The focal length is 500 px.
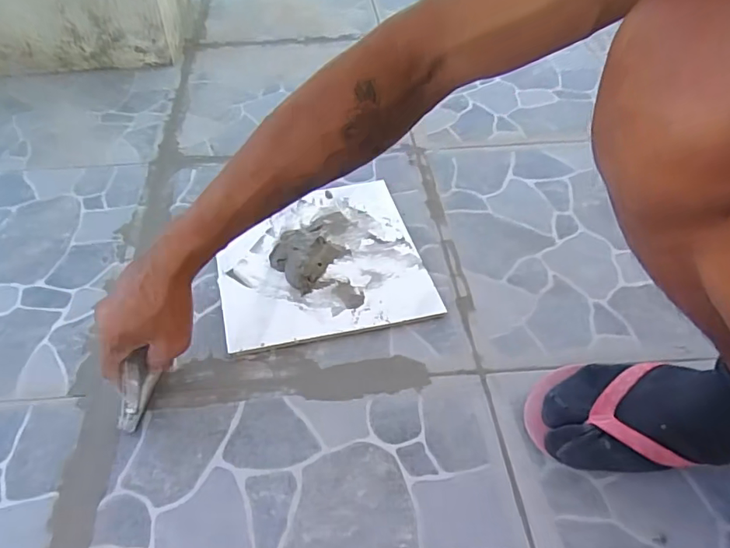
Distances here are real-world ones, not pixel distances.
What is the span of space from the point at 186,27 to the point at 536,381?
3.265 ft

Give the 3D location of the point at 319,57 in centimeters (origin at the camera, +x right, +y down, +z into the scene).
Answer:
(-9.8, -46.1, 107.2)

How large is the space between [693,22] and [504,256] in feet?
1.589

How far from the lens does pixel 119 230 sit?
66.6 cm

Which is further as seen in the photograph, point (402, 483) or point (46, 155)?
point (46, 155)

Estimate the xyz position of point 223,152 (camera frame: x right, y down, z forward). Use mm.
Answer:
(-231, -196, 801)

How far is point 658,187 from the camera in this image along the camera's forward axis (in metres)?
0.222

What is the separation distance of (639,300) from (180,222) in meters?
0.534

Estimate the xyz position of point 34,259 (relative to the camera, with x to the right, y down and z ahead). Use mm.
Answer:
(-435, -19, 628)

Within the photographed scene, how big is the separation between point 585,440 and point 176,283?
1.270 ft

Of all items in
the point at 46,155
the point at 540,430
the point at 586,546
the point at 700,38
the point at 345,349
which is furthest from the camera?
the point at 46,155

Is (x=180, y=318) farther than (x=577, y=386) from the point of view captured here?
No

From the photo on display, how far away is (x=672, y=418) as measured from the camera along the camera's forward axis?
47.0 cm

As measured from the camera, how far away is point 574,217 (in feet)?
2.331

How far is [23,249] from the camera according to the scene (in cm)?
64.1

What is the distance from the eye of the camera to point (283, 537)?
433mm

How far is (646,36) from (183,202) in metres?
0.625

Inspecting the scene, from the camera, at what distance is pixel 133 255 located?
0.641 metres

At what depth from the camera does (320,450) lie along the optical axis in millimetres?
486

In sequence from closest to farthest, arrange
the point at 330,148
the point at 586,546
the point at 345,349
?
the point at 330,148
the point at 586,546
the point at 345,349

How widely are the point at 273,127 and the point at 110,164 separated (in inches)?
20.38

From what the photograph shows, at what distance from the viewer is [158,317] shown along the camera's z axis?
1.279ft

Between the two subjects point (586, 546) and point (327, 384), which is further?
point (327, 384)
